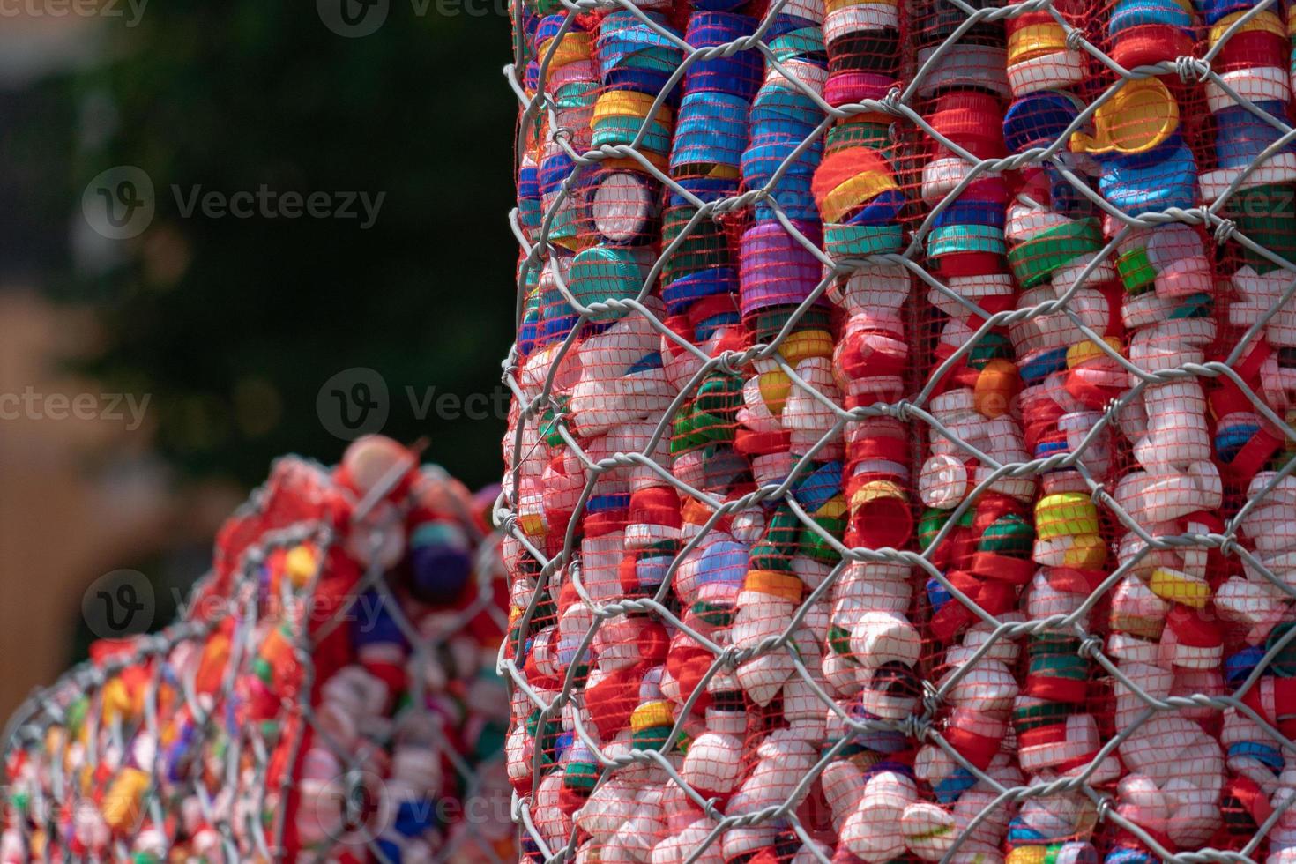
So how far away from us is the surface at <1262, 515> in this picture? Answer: 883 mm.
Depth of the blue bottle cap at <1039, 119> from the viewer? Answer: 903 mm.
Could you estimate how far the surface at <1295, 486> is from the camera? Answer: 884 mm.
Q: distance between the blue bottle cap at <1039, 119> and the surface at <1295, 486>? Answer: 165 mm.
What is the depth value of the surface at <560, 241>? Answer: 975 mm.
